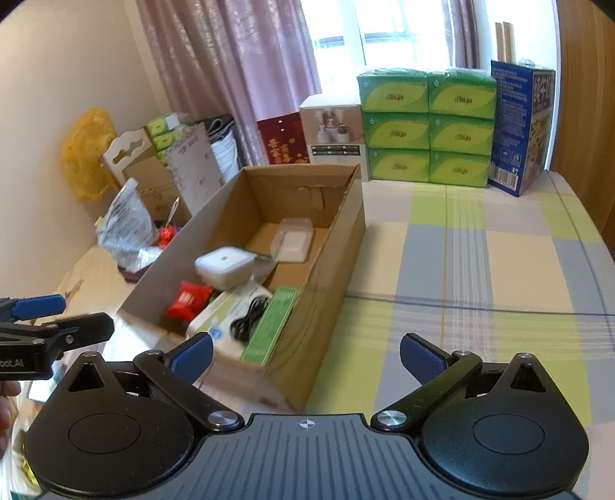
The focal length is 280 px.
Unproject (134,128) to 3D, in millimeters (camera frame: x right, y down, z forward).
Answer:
(-1122, -896, 1472)

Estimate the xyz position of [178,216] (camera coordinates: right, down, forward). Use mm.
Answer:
(-549, -213, 1142)

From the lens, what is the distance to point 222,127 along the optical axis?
1350 mm

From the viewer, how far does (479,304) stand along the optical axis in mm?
342

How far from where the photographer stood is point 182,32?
1.167 meters

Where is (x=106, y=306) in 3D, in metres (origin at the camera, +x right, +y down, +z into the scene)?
(-0.783, 0.159, 0.921)

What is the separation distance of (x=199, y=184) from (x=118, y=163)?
0.448 metres

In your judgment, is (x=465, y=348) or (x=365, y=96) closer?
(x=465, y=348)

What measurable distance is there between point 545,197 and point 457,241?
29.6cm

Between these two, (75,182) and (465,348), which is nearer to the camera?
(465,348)

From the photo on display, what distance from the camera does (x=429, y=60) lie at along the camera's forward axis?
1.142m

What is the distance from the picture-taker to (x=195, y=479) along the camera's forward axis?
0.123 ft

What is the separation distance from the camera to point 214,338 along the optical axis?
0.303 meters

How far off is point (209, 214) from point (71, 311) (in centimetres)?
108.2

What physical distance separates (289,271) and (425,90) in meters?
0.408

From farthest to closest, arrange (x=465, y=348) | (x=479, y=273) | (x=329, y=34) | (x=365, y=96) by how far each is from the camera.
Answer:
(x=329, y=34)
(x=365, y=96)
(x=479, y=273)
(x=465, y=348)

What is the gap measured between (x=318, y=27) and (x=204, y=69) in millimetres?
715

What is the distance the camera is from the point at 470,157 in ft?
1.578

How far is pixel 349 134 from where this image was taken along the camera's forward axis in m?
0.540

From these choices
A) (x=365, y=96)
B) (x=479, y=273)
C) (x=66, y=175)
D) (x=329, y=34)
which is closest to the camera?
(x=479, y=273)

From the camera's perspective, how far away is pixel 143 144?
49.36 inches

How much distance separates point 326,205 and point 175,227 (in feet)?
2.787
